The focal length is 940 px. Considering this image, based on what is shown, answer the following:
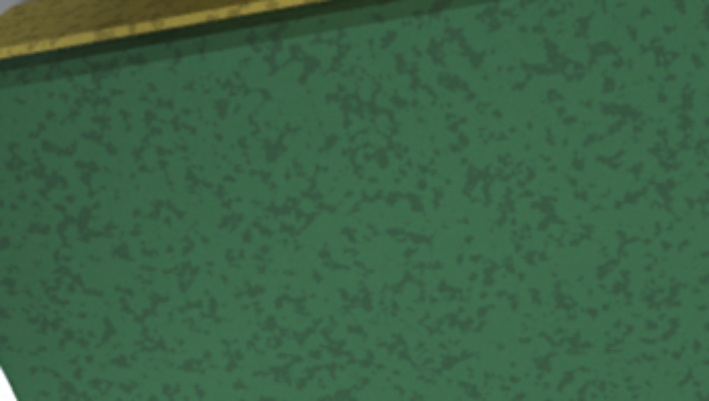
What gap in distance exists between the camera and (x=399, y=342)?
81 mm

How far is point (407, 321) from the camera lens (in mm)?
80

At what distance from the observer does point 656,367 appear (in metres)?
0.081

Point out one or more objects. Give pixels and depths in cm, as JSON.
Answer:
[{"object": "sponge", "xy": [391, 299], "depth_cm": 7.9}]

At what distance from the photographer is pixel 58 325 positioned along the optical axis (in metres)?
0.082

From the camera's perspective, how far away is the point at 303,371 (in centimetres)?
8.3
